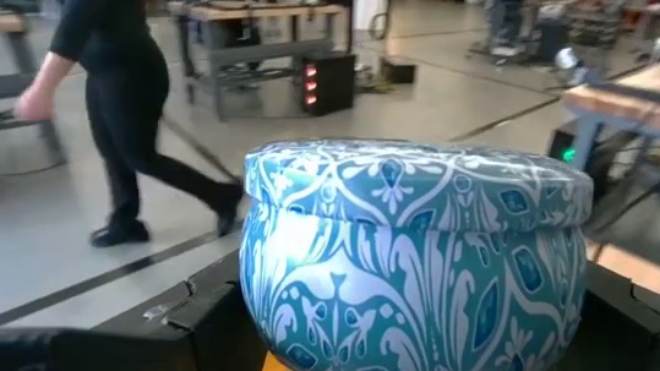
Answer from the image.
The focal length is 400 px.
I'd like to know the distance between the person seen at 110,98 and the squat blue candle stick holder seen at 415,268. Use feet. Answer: ~5.1 ft
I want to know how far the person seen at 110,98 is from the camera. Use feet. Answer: ~4.6 ft
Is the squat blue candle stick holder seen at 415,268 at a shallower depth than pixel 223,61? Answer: yes
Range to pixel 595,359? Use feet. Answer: ~0.2 ft
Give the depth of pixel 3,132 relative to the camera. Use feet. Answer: ~8.9 ft
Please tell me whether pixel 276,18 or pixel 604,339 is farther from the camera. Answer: pixel 276,18
